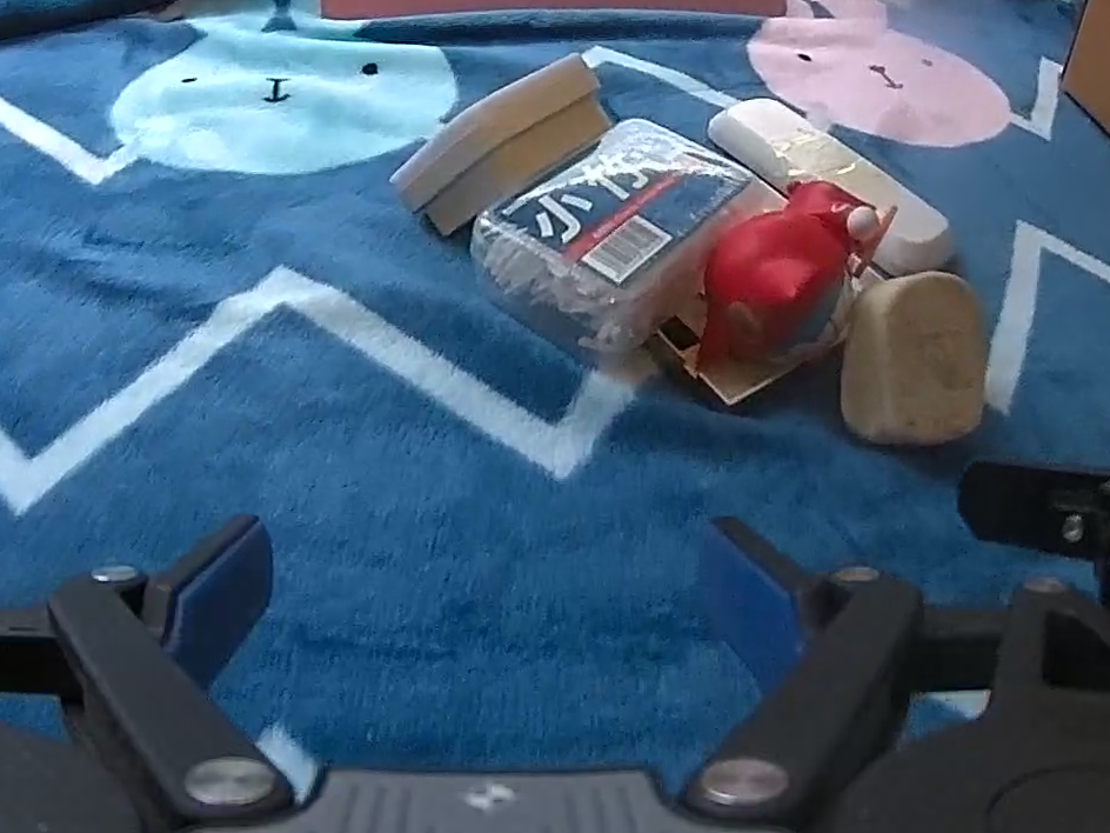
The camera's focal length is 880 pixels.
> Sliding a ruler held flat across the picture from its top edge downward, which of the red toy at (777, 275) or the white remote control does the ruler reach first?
the white remote control
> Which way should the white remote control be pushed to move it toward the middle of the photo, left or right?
left
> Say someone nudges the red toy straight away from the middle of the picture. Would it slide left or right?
right
